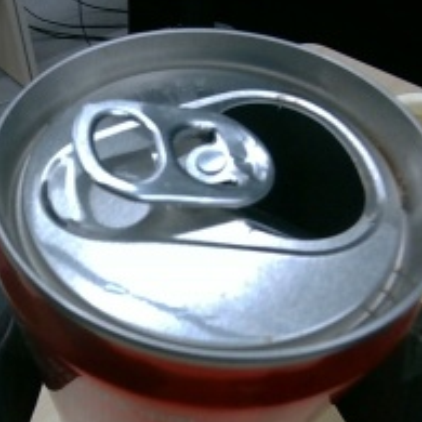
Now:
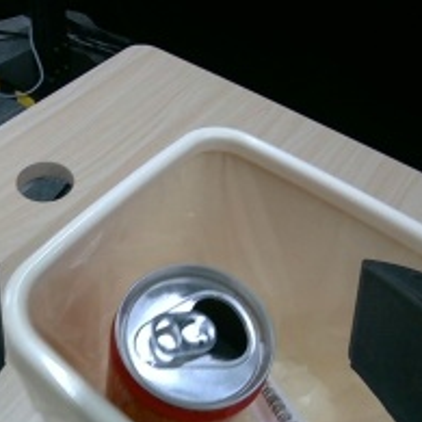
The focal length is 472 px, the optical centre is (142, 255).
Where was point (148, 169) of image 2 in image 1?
hidden
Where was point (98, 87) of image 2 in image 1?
hidden
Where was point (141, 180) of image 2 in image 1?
hidden
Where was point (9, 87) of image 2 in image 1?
hidden
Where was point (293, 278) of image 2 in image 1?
out of view
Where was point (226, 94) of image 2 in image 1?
[394, 89]
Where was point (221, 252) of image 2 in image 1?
hidden
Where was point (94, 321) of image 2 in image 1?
hidden
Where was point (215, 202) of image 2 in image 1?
hidden
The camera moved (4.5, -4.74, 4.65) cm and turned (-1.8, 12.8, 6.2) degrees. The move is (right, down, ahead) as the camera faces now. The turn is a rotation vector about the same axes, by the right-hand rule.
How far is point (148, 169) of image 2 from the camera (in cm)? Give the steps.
Match in image 1: hidden, so can't triangulate
Estimated depth ≈ 21.1 cm
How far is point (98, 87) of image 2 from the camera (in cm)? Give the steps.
Match in image 1: hidden, so can't triangulate
Estimated depth ≈ 49.8 cm
